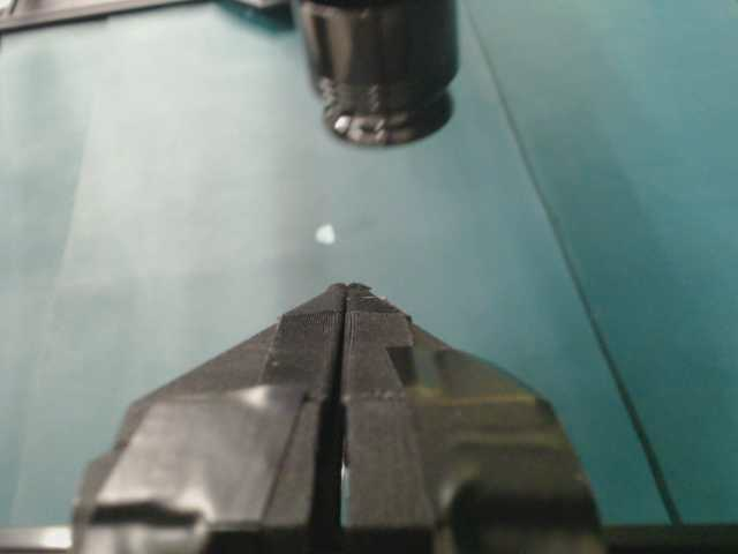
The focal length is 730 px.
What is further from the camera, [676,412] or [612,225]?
[612,225]

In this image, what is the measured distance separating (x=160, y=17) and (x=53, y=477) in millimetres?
534

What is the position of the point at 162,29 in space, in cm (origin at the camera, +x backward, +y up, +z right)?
(-72.8, 28.7, -22.6)

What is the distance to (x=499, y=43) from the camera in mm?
653

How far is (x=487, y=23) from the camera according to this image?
2.229 feet

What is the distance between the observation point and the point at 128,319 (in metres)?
0.469

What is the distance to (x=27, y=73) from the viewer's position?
2.286ft

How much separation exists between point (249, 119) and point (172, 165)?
79mm

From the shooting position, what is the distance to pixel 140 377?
17.16 inches

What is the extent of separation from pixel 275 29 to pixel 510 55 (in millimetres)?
236

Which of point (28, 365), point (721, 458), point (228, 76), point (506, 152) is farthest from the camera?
point (228, 76)

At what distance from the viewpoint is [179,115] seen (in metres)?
0.621

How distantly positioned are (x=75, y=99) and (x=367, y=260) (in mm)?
358

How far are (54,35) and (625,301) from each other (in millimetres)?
643

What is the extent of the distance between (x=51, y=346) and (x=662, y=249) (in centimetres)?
39.9

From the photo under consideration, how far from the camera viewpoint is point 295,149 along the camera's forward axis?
22.57 inches

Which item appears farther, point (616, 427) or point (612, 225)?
point (612, 225)

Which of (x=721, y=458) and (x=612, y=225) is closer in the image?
(x=721, y=458)

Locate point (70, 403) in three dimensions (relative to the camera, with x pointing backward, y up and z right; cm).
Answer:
(-42.7, -5.5, -18.6)

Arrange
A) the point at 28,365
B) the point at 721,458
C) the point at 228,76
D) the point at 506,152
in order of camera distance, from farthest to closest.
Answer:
the point at 228,76 → the point at 506,152 → the point at 28,365 → the point at 721,458

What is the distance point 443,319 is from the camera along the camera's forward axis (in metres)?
0.446

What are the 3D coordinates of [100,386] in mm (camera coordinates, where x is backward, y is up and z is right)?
(-434, -46, -171)

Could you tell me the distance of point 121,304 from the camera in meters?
0.478
